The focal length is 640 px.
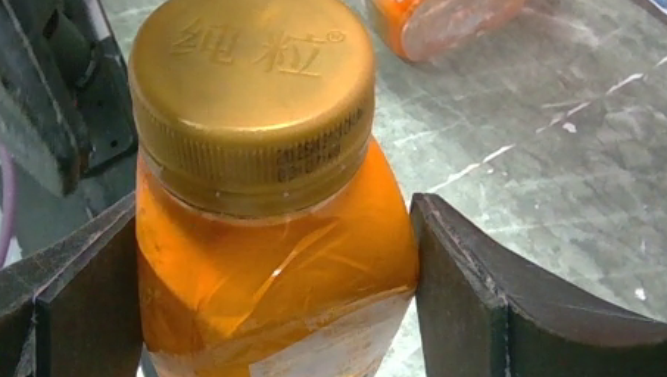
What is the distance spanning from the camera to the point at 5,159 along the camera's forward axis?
0.473m

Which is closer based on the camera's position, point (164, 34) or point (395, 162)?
point (164, 34)

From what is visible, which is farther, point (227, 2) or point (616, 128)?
point (616, 128)

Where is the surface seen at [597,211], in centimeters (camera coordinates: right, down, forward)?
(16.3, 1.3, 40.2)

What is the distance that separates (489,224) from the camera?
1.349ft

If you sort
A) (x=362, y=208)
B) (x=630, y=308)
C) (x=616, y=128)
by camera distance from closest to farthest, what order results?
(x=362, y=208)
(x=630, y=308)
(x=616, y=128)

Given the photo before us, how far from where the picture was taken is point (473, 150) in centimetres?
43.1

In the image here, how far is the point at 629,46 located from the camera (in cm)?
43.9

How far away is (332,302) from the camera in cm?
11.5

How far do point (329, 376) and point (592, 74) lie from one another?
14.49 inches

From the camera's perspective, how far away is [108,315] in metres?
0.112

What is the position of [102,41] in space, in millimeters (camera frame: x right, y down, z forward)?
(-195, -123, 522)

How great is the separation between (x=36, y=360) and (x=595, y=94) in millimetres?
416

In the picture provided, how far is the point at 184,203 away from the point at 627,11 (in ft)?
1.425

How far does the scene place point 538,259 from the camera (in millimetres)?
398

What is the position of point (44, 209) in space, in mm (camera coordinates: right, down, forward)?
(-213, 16, 466)

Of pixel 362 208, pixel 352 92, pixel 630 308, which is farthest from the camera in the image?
pixel 630 308

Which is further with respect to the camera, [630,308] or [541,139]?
[541,139]

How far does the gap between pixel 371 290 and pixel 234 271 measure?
0.026 m

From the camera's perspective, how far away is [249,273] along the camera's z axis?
0.358 ft

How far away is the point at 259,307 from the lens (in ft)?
0.364

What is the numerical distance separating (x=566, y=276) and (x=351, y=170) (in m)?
0.321

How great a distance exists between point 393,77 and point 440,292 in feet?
1.181
